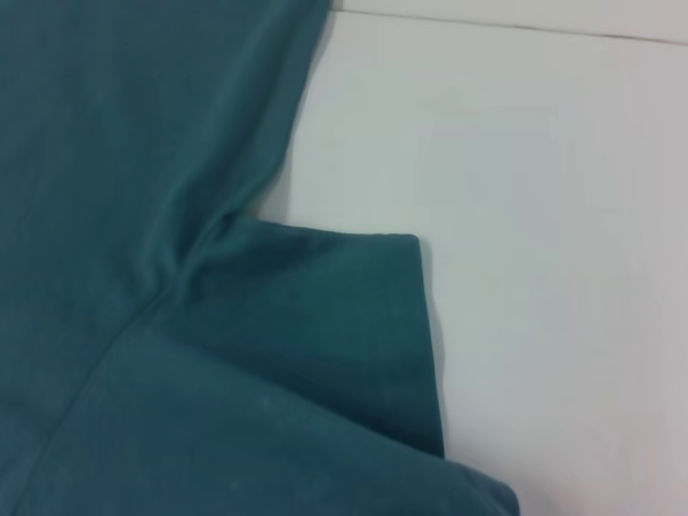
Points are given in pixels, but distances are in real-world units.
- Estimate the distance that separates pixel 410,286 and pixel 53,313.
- around 151 mm
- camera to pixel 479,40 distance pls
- around 344 mm
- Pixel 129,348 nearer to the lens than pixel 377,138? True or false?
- true
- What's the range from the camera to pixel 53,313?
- around 274 mm
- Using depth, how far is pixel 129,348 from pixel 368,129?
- around 152 mm
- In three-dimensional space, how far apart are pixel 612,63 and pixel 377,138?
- around 133 mm
